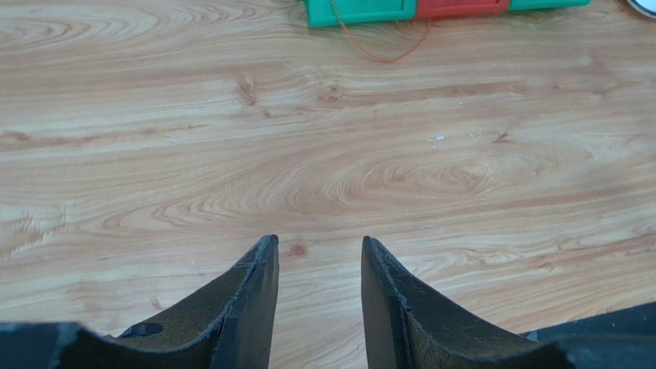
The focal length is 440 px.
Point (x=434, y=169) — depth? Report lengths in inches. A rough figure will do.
18 inches
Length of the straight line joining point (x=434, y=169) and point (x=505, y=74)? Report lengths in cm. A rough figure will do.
16 centimetres
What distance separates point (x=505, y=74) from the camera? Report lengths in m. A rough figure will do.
0.52 metres
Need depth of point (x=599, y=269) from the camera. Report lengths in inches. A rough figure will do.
18 inches
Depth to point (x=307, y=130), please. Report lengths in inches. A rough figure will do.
18 inches
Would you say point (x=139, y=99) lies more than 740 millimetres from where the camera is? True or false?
false
